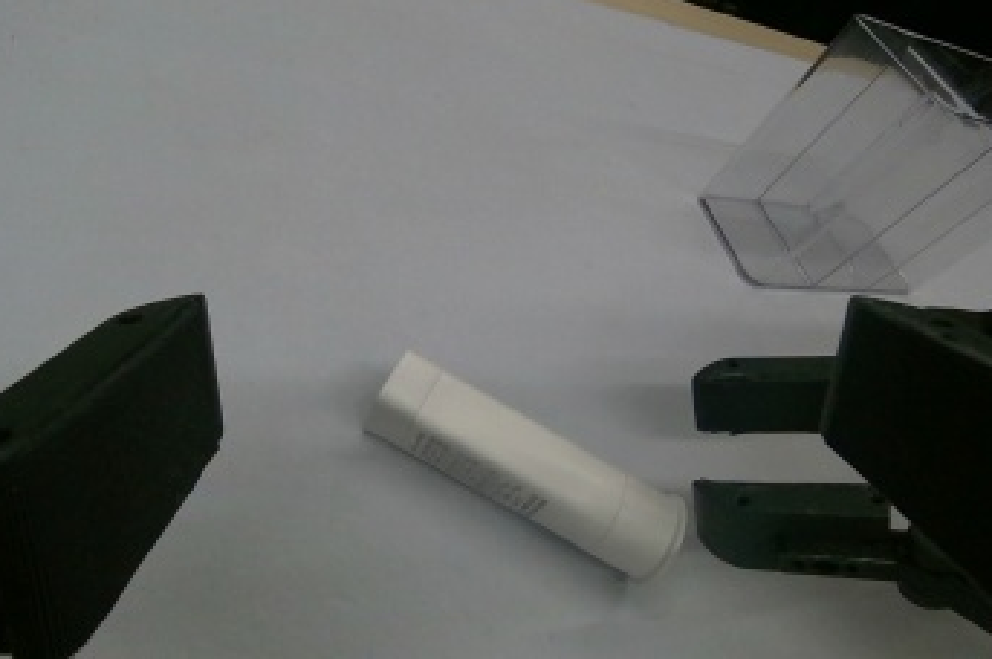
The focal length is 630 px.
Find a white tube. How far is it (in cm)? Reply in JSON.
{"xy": [446, 423], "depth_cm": 16.7}
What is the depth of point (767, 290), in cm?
29.5
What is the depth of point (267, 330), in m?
0.185
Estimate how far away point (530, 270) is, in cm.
24.1
